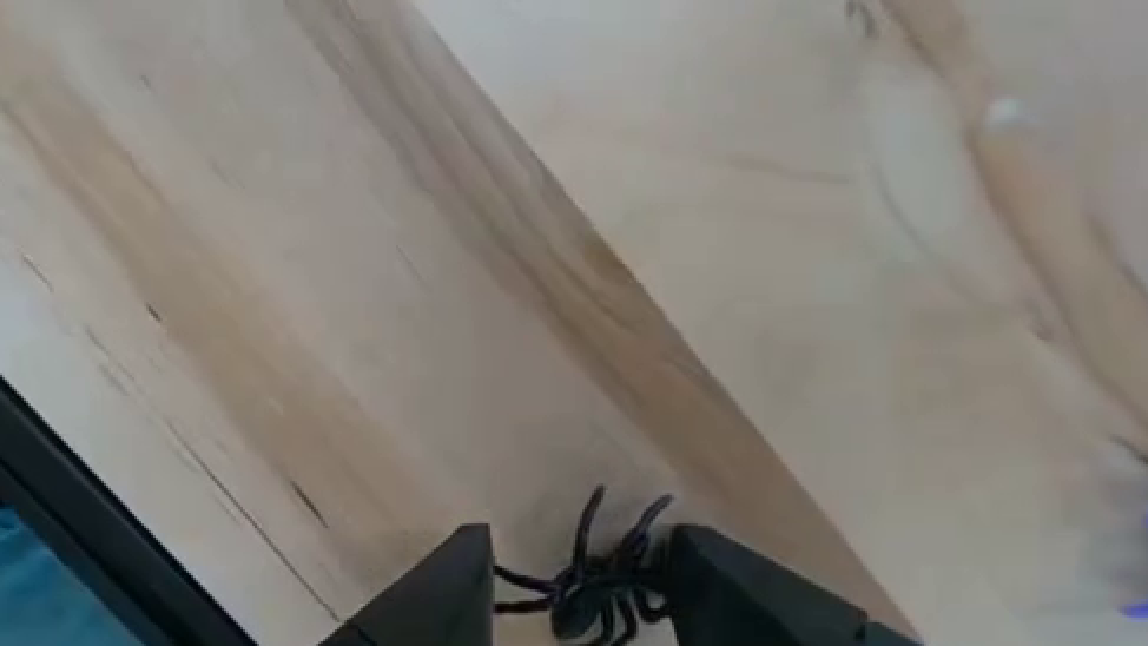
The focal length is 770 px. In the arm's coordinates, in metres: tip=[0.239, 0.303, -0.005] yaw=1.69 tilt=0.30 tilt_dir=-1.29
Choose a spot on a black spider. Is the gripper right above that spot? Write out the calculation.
Black spider: at (607, 585)
Going straight down, the gripper lands at: (600, 542)
Offset right in the picture ≈ 0.001 m
Offset up in the picture ≈ -0.007 m
Picture right, in the arm's axes = (cos(yaw), sin(yaw)) = (cos(1.69), sin(1.69)) = (-0.119, 0.993)
Picture up, in the arm's axes = (-sin(yaw), cos(yaw)) = (-0.993, -0.119)
Move = offset right × picture right + offset up × picture up = 0.001 × (-0.119, 0.993) + (-0.007) × (-0.993, -0.119) = (0.007, 0.002) m
New position = tip + move = (0.239, 0.303) + (0.007, 0.002) = (0.246, 0.305) m
Distance to move = √(0.007² + 0.002²) = 0.007 m
Lined up (within 0.02 m)? 0.007 < 0.02, so yes
